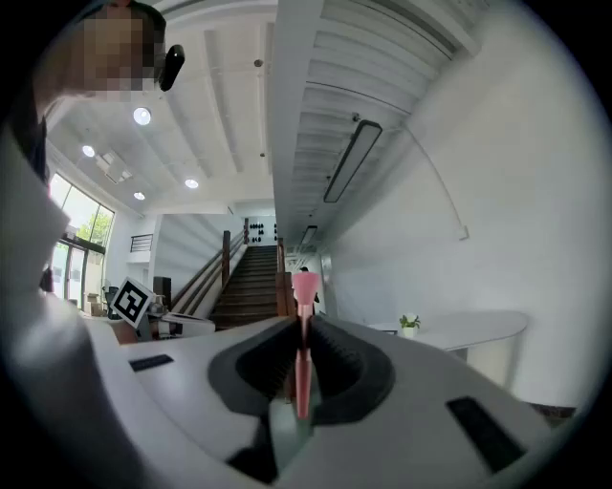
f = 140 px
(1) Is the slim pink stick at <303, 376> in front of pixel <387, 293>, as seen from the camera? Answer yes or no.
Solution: yes
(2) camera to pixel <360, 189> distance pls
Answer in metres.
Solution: approximately 2.214 metres
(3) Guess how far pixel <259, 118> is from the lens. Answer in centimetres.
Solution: approximately 353.4 centimetres
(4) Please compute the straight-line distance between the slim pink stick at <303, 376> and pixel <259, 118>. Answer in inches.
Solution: approximately 220.3 inches
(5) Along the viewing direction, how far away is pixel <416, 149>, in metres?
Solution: approximately 1.085 metres
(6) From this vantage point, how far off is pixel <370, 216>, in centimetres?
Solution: approximately 203.1 centimetres
